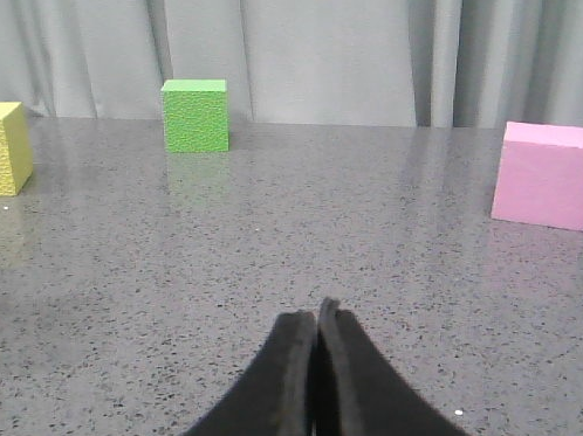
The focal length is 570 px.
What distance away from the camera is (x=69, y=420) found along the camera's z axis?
0.791 feet

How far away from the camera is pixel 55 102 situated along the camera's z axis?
68.8 cm

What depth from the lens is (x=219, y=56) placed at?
64.2 cm

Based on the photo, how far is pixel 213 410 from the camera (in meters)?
0.079

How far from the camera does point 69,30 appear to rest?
2.161ft

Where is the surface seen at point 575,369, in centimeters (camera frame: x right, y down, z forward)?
(13.3, 7.1, 26.6)

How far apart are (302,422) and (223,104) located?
0.503m

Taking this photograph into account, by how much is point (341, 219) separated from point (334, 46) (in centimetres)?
28.9

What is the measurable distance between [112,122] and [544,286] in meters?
0.548

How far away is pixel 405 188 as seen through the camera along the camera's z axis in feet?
1.613

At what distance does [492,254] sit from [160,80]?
441 millimetres

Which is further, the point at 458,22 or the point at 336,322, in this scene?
the point at 458,22

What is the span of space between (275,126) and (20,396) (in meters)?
0.494

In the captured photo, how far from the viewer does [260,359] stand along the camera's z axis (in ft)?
0.315

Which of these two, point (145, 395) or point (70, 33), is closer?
point (145, 395)

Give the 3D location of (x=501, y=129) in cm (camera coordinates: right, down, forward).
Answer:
(25.0, -10.6, 67.5)

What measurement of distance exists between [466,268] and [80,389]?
9.02 inches

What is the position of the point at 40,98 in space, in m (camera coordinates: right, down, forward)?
(-0.298, -0.142, 0.699)

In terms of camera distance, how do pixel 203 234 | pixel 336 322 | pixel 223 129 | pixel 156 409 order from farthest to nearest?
1. pixel 223 129
2. pixel 203 234
3. pixel 156 409
4. pixel 336 322

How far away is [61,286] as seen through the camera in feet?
1.120

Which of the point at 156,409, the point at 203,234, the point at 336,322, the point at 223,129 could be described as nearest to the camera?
the point at 336,322

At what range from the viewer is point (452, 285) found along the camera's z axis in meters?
0.338

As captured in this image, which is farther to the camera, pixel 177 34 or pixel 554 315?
pixel 177 34
